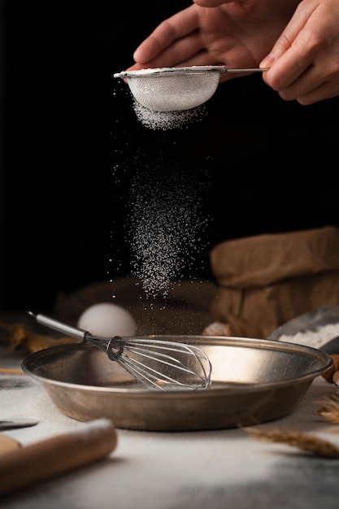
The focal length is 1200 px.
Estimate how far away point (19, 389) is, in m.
1.00
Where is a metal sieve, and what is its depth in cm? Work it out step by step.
Position in the image: (175, 86)
Edges: (115, 76), (264, 70)
Apparent size = sqrt((264 - 115)^2 + (76 - 70)^2) = 149 px
Real size ≈ 12.9 cm
Distance = focal length * real size / apparent size = 1200 * 12.9 / 149 = 103.9 cm
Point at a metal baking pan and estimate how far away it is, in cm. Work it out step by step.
Position in the image: (215, 406)
Edges: (29, 375), (329, 365)
Apparent size = sqrt((329 - 29)^2 + (375 - 365)^2) = 300 px
Real size ≈ 21.7 cm
Distance = focal length * real size / apparent size = 1200 * 21.7 / 300 = 86.8 cm
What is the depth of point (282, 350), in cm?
96.8
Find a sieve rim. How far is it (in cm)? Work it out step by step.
Position in the image: (171, 71)
Edges: (113, 75), (226, 67)
Apparent size = sqrt((226 - 113)^2 + (75 - 67)^2) = 113 px
Real size ≈ 9.5 cm
Distance = focal length * real size / apparent size = 1200 * 9.5 / 113 = 100.9 cm
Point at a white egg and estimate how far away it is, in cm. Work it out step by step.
Position in the image: (107, 320)
Edges: (79, 317), (135, 324)
Apparent size = sqrt((135 - 79)^2 + (324 - 317)^2) = 56 px
Real size ≈ 5.7 cm
Distance = focal length * real size / apparent size = 1200 * 5.7 / 56 = 122.1 cm
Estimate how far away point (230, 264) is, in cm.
134.6
